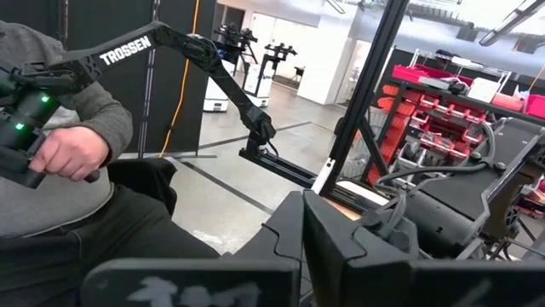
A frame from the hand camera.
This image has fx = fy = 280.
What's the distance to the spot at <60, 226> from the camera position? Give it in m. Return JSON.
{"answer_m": 0.57}
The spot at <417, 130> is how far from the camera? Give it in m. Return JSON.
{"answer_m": 2.03}
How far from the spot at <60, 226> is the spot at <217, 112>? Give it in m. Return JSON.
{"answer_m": 3.44}
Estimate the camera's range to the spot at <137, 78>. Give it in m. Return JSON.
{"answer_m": 1.87}
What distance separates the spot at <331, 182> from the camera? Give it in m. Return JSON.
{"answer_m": 0.70}
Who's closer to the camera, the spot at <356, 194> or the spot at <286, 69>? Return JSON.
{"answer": "spot at <356, 194>"}
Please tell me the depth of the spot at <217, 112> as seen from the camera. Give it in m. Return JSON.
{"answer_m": 3.92}
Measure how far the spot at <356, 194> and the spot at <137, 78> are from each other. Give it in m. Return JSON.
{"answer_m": 1.73}
